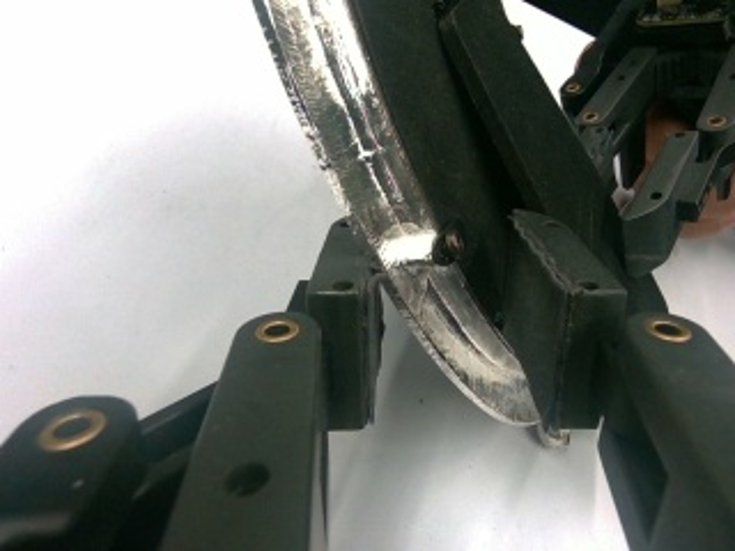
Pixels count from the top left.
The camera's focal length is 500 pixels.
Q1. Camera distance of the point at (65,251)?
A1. 148 millimeters

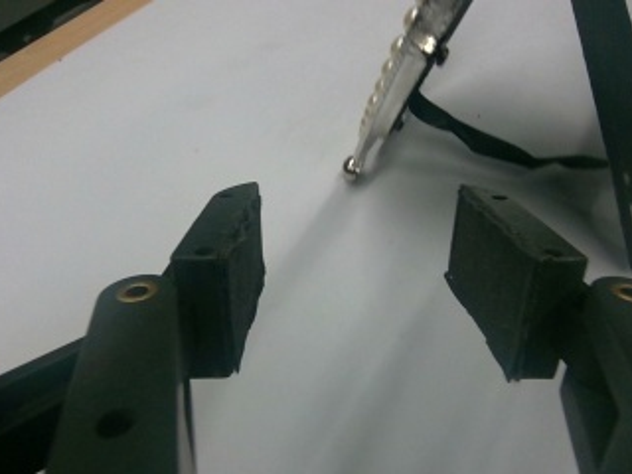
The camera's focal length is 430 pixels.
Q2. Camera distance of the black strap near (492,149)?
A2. 204 millimeters

